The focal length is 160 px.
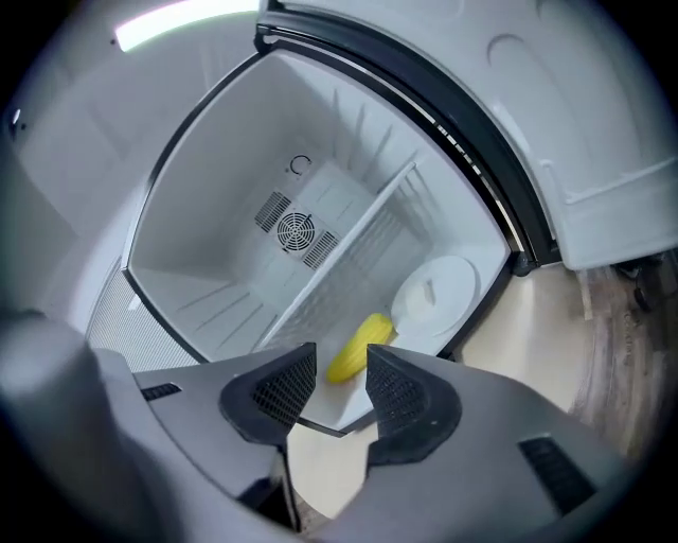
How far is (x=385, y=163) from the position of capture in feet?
0.668

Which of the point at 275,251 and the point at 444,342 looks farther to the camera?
the point at 275,251

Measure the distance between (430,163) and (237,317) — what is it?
36.0 cm

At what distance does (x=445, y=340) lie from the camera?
0.556ft

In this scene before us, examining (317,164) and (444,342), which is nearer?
(444,342)

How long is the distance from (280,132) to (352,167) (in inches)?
5.87

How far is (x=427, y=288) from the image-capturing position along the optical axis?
0.773ft

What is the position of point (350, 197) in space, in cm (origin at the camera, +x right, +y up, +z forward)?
(2.1, 15.1, 31.9)

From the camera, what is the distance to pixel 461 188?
0.470 feet

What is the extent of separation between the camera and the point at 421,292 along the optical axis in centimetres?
24.0

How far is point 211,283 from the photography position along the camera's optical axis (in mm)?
256

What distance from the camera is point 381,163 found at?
0.687ft

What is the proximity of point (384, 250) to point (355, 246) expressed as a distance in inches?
2.54

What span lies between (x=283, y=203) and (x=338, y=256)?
0.219 m

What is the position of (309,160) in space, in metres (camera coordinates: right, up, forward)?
(-0.065, 0.233, 0.301)

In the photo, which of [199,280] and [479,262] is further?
[199,280]

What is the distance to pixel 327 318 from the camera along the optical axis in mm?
361

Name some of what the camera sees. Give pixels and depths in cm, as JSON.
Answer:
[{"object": "yellow corn cob", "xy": [360, 345], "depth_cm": 23.8}, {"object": "white plate", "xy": [442, 298], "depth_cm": 20.4}, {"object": "open mini fridge", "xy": [213, 287], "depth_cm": 25.2}]
